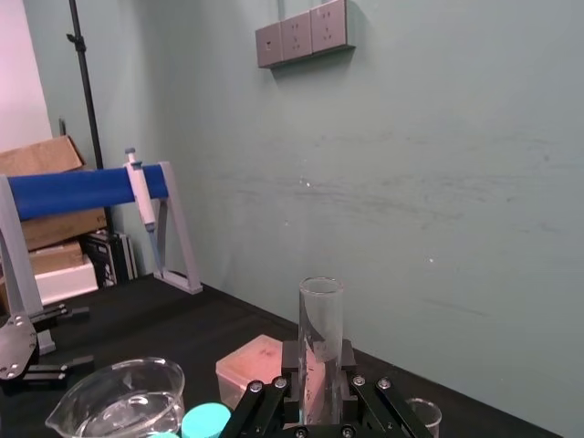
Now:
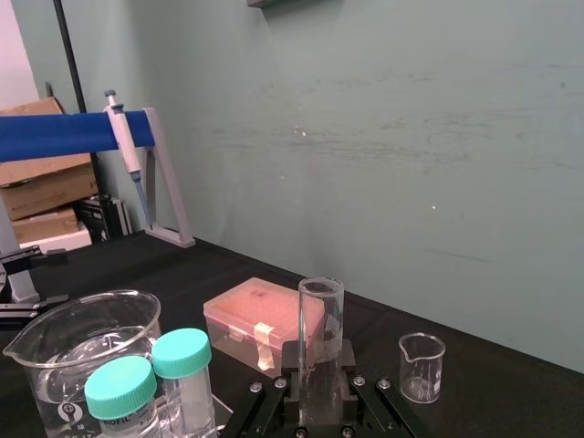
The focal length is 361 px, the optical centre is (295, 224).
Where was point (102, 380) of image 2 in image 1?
out of view
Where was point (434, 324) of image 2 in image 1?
[432, 384]
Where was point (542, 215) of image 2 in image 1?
[533, 274]
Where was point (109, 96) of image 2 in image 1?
[129, 153]
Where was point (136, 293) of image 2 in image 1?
[163, 361]
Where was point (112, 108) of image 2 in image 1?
[131, 164]
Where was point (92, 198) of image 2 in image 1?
[98, 232]
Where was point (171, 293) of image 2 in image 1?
[181, 344]
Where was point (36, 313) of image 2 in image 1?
[64, 375]
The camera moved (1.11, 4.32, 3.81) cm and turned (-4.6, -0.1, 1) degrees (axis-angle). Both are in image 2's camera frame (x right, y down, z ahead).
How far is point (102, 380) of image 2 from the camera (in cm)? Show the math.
Same point in image 1: out of view, so can't triangulate
Estimated depth ~ 19.0 cm
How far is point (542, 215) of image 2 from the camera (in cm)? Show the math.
Same point in image 1: (533, 274)
Lens distortion: small
With the camera's turn undone = (533, 274) rotated by (4.6, 0.1, -1) degrees = (533, 241)
Shift in y = 241 - 215 = 26 px
Pixels from centre = 241 - 224 = 17 px
Depth = (focal length * move down - pixels from centre * move ahead) / shift = (361 * 4.32 - 17 * 3.81) / 26 = (1559.52 - 64.77) / 26 = 1494.75 / 26 = 57.5 cm
